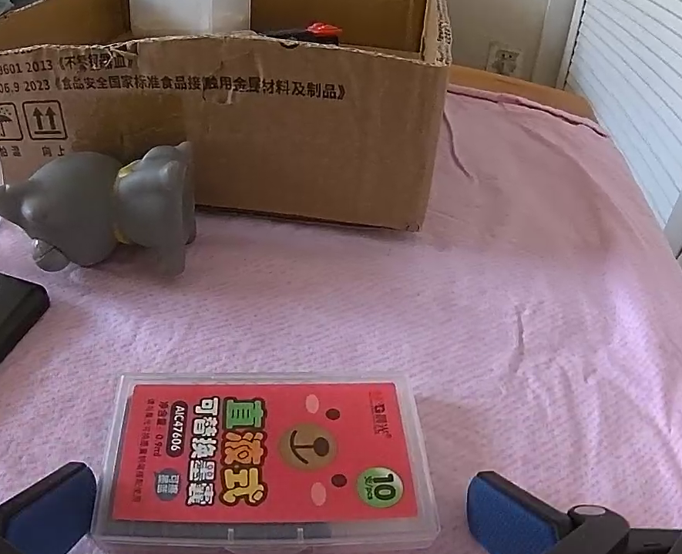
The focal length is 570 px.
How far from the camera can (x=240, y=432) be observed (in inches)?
5.82

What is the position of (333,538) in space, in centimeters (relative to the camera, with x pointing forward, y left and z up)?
(12.8, 0.1, -6.2)

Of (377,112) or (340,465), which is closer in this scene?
(340,465)

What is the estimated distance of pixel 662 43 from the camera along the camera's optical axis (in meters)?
0.693

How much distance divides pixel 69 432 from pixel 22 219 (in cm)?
8.1

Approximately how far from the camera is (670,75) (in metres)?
0.669

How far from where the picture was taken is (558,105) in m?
0.402

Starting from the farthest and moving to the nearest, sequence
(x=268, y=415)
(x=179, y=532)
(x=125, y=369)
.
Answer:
(x=125, y=369)
(x=268, y=415)
(x=179, y=532)

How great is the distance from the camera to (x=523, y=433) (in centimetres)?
16.8

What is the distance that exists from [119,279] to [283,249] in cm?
6.5

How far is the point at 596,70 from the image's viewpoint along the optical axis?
0.986 m

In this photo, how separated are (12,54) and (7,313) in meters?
0.110

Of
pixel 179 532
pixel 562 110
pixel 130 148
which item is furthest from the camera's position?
pixel 562 110

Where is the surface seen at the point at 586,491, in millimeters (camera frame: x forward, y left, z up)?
(151, -75, -61)

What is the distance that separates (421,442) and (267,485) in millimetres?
44

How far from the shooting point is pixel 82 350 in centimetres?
17.8

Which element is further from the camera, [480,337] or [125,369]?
[480,337]

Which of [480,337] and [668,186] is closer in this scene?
[480,337]

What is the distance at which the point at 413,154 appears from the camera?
0.695 ft

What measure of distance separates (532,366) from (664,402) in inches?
2.04

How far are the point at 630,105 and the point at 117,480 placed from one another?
3.036 feet

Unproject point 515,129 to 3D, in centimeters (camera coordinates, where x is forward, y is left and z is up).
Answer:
(34.8, -11.2, 9.5)

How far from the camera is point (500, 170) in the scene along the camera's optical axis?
30.1 centimetres
